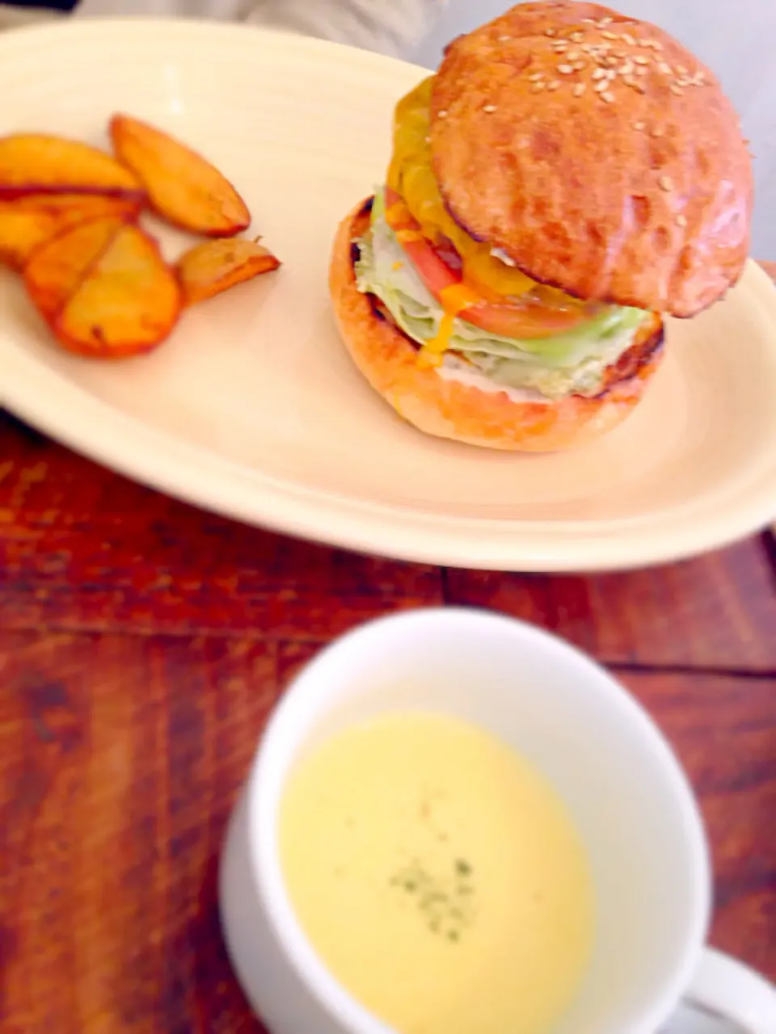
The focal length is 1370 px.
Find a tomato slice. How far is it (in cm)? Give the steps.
Pixel: (468, 296)
Edges: (387, 221), (553, 335)
Apparent span = sqrt((553 - 387)^2 + (335 - 221)^2) = 201 px
True span ≈ 6.0 cm
Distance from the camera = focal length * true span / apparent span = 1370 * 6.0 / 201 = 40.9 cm
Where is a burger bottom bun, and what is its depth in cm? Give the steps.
Pixel: (469, 401)
Edges: (339, 325), (614, 425)
Apparent span = sqrt((614 - 339)^2 + (425 - 325)^2) = 293 px
True span ≈ 9.0 cm
Distance from the camera = focal length * true span / apparent span = 1370 * 9.0 / 293 = 42.1 cm
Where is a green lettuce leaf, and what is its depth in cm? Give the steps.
Pixel: (480, 346)
Edges: (356, 266), (602, 372)
Apparent span = sqrt((602 - 356)^2 + (372 - 266)^2) = 268 px
True span ≈ 8.2 cm
Distance from the camera = focal length * true span / apparent span = 1370 * 8.2 / 268 = 41.9 cm
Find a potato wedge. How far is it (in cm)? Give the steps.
Pixel: (179, 180)
Edges: (111, 121), (239, 232)
Apparent span = sqrt((239 - 111)^2 + (232 - 121)^2) = 169 px
True span ≈ 5.5 cm
Distance from the camera = focal length * true span / apparent span = 1370 * 5.5 / 169 = 44.6 cm
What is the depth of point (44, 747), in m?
0.319
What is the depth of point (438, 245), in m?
0.416
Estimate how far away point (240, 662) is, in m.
0.341
